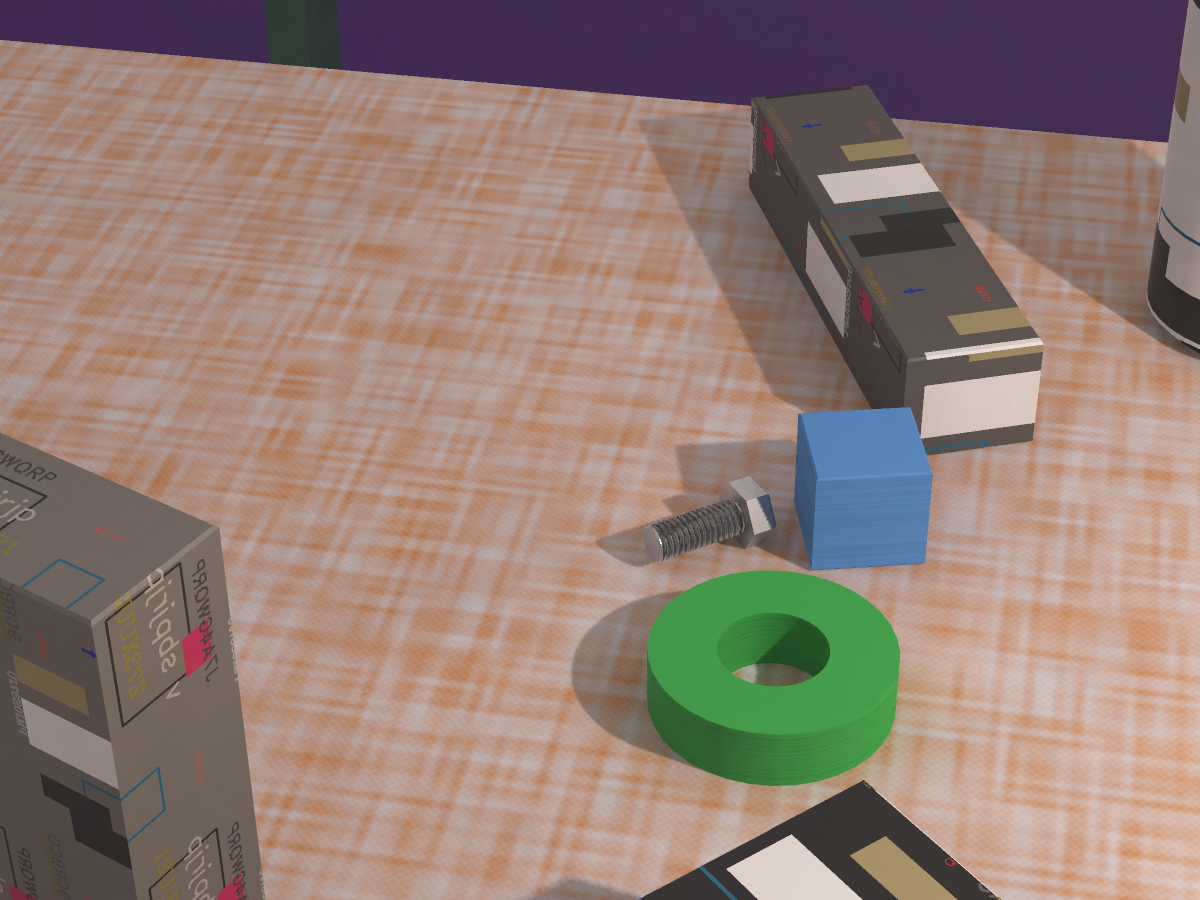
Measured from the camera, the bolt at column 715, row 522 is 0.75 m away.
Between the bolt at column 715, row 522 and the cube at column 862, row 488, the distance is 0.05 m.
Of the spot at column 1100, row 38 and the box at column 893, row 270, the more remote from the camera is the spot at column 1100, row 38.
